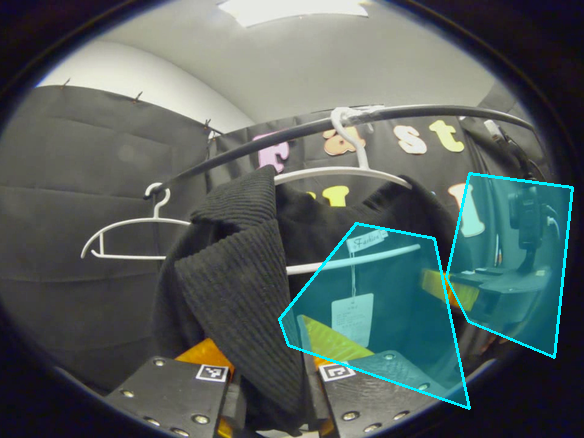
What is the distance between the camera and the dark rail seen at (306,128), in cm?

approx. 23.1 cm

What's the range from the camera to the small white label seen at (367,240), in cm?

approx. 20.5 cm

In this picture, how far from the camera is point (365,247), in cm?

approx. 20.2 cm

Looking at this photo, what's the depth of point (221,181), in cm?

approx. 112.5 cm

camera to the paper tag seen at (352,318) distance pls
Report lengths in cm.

approx. 19.1 cm

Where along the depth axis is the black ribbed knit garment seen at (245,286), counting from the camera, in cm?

approx. 7.3 cm

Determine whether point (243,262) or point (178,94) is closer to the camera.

point (243,262)

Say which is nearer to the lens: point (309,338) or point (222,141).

point (309,338)

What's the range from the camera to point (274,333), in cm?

approx. 6.7 cm

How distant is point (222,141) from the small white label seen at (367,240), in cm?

approx. 132.7 cm

